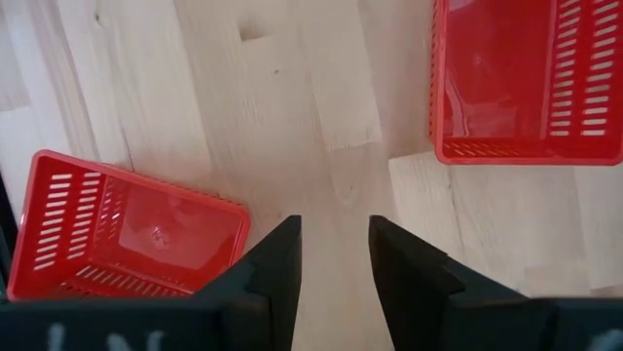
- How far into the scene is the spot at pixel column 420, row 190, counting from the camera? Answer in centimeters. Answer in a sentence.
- The camera is separated from the spot at pixel column 420, row 190 by 25.9 cm.
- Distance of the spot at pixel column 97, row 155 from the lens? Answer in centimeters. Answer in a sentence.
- The photo places the spot at pixel column 97, row 155 at a depth of 26.9 cm.
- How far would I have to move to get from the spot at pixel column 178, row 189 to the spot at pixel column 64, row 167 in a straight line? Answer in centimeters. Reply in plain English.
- Straight-line distance, the spot at pixel column 178, row 189 to the spot at pixel column 64, row 167: 8.5 cm.
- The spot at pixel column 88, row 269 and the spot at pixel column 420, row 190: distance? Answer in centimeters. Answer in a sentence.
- The vector from the spot at pixel column 88, row 269 to the spot at pixel column 420, row 190 has a length of 29.0 cm.
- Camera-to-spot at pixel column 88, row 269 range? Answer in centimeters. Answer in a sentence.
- In camera coordinates, the spot at pixel column 88, row 269 has a depth of 27.0 cm.
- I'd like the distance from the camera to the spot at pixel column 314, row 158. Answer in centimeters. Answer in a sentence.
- The distance from the camera to the spot at pixel column 314, row 158 comes out to 26.0 cm.
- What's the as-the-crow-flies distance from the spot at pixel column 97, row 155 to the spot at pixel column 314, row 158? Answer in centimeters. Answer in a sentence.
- As the crow flies, the spot at pixel column 97, row 155 to the spot at pixel column 314, row 158 is 18.6 cm.
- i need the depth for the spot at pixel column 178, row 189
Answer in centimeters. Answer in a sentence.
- From the look of it, the spot at pixel column 178, row 189 is 23.5 cm from the camera.
